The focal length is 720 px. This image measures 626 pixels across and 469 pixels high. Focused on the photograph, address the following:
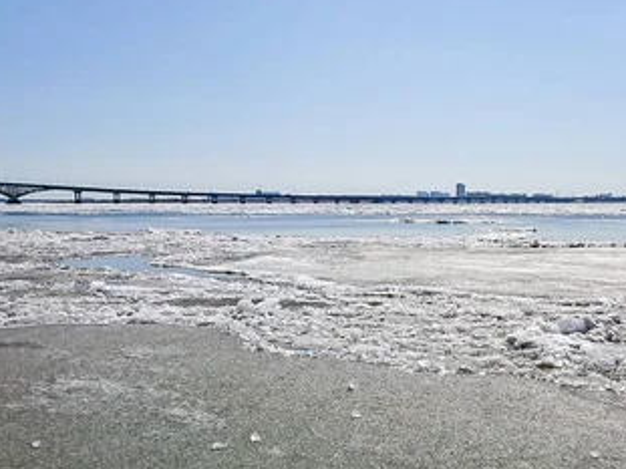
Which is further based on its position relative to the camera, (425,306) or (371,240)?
(371,240)

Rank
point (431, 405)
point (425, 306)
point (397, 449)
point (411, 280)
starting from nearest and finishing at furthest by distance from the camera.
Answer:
point (397, 449) → point (431, 405) → point (425, 306) → point (411, 280)

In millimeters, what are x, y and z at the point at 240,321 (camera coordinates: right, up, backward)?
(-966, -1196, -9900)

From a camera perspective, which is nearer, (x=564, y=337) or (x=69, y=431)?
(x=69, y=431)

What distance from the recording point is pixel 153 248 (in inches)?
1027

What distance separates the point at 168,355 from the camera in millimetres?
7673

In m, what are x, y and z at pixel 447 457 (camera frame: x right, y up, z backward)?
(0.83, -1.38, -4.26)

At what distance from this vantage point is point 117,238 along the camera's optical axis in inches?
1275

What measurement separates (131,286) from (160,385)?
324 inches

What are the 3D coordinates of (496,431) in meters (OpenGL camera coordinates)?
(1.26, -1.36, -4.74)

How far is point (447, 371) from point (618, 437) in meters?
2.29

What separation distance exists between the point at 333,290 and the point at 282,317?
133 inches

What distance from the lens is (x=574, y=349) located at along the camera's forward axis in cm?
738

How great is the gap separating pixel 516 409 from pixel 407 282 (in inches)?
383

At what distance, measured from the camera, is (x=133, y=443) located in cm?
474

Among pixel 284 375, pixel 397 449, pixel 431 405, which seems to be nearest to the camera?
pixel 397 449

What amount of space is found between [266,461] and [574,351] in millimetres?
4262

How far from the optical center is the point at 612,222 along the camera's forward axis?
64569 millimetres

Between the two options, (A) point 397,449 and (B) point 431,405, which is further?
(B) point 431,405

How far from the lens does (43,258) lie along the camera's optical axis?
21.6m

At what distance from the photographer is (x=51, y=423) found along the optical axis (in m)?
5.27

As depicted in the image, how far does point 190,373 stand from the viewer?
6.79m

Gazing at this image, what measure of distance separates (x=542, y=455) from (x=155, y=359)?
14.5 feet
